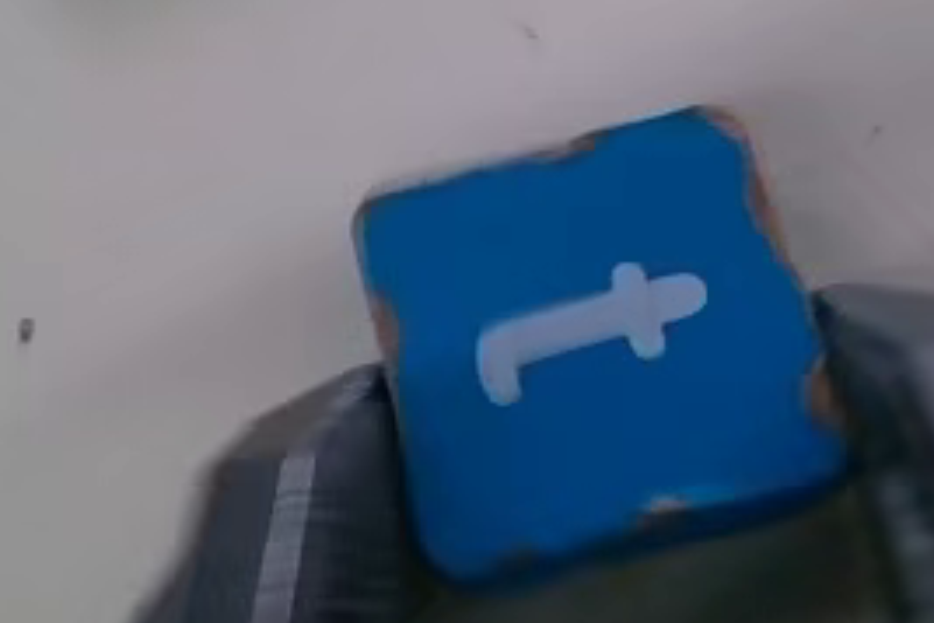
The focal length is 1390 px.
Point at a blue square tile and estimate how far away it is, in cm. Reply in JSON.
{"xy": [599, 344], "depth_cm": 9.9}
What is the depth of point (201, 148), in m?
0.12
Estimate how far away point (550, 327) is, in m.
0.10
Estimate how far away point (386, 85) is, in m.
0.12
